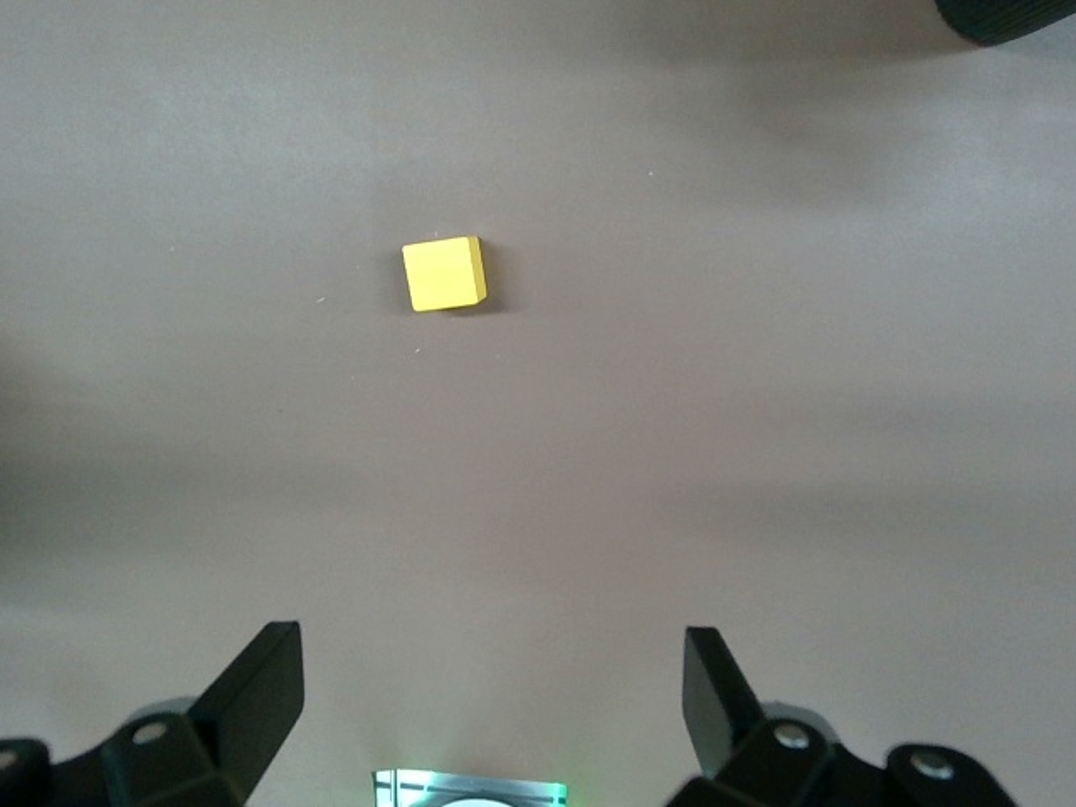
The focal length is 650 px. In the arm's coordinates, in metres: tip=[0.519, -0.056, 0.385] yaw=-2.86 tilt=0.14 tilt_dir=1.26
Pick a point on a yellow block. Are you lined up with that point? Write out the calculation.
Yellow block: pixel (446, 278)
Going straight down, the gripper lands at: (560, 371)
Error right in the picture ≈ -0.081 m
Error up in the picture ≈ 0.079 m
Picture right, in the arm's axes = (cos(yaw), sin(yaw)) = (cos(-2.86), sin(-2.86)) = (-0.961, -0.278)
Picture up, in the arm's axes = (-sin(yaw), cos(yaw)) = (0.278, -0.961)
Move = error right · picture right + error up · picture up = -0.081 · (-0.961, -0.278) + 0.079 · (0.278, -0.961) = (0.100, -0.053) m
New position = tip + move = (0.519, -0.056) + (0.100, -0.053) = (0.619, -0.109) m
Length of the move = √(0.100² + (-0.053)²) = 0.113 m
Lined up (within 0.02 m)? 0.113 ≥ 0.02, so no
